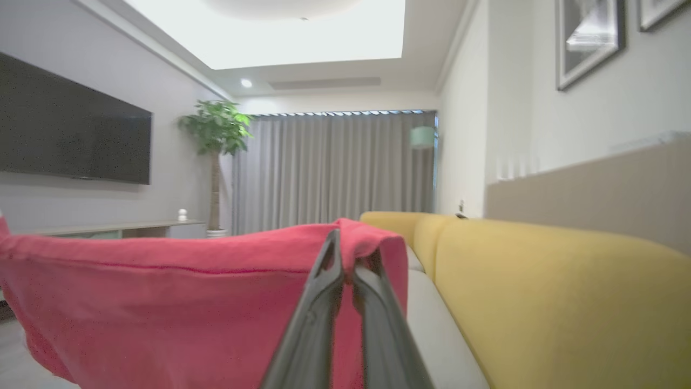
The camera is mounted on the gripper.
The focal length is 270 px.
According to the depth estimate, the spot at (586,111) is four feet from the camera.
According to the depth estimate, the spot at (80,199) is seven feet from the camera.
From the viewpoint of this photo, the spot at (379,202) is twelve feet away.
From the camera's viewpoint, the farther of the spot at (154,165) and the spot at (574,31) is the spot at (154,165).
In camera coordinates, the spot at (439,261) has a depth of five feet.
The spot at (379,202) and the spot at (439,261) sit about eight feet from each other.
